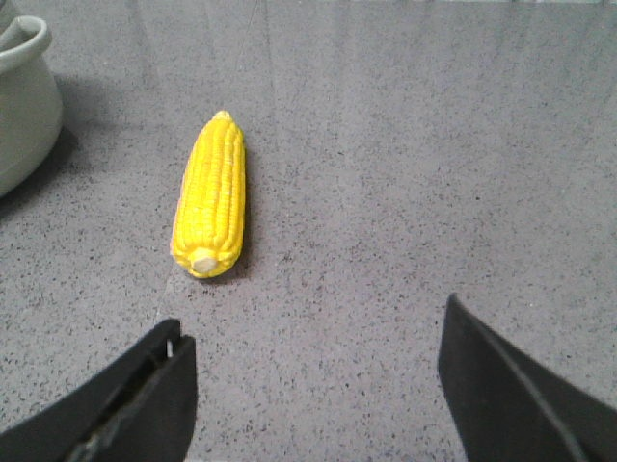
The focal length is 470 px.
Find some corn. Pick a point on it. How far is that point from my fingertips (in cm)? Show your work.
Where the fingertips would meet: at (317, 349), depth ≈ 11.7 cm
Corn: at (208, 225), depth ≈ 31.4 cm
Forward = object depth − fingertip depth = 31.4 − 11.7 = 19.7 cm
Right of the fingertips ≈ -6.7 cm
Down from the fingertips ≈ -2.8 cm
Distance = √(forward² + right² + down²) = √(19.7² + (-6.7)² + (-2.8)²) = 21.0 cm
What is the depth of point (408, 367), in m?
0.292
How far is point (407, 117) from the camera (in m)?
0.481
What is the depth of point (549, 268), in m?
0.345
